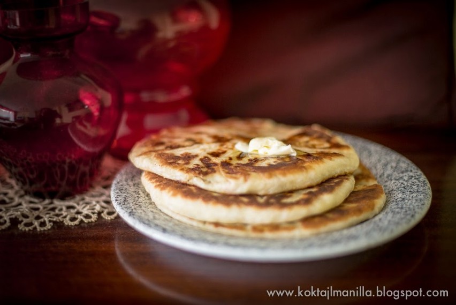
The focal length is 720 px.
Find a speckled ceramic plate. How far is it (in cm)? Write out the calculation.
Location: (289, 250)
Edge pixels: (122, 217), (428, 205)
Apparent size = √((428 - 122)² + (217 - 205)²) = 306 px
Actual size ≈ 23.5 cm
Depth = focal length · actual size / apparent size = 720 · 23.5 / 306 = 55.3 cm
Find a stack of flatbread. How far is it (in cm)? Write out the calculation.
Location: (257, 178)
Edge pixels: (131, 161), (384, 193)
Apparent size = √((384 - 131)² + (193 - 161)²) = 255 px
Actual size ≈ 20.8 cm
Depth = focal length · actual size / apparent size = 720 · 20.8 / 255 = 58.7 cm
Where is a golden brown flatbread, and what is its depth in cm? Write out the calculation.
Location: (311, 224)
Edge pixels: (165, 213), (384, 201)
Apparent size = √((384 - 165)² + (213 - 201)²) = 219 px
Actual size ≈ 17.0 cm
Depth = focal length · actual size / apparent size = 720 · 17.0 / 219 = 55.9 cm
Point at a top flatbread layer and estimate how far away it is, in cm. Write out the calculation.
Location: (239, 168)
Edge pixels: (130, 155), (358, 160)
Apparent size = √((358 - 130)² + (160 - 155)²) = 228 px
Actual size ≈ 19.8 cm
Depth = focal length · actual size / apparent size = 720 · 19.8 / 228 = 62.5 cm
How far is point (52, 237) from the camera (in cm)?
60.7
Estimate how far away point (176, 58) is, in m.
0.78
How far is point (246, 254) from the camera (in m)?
0.51
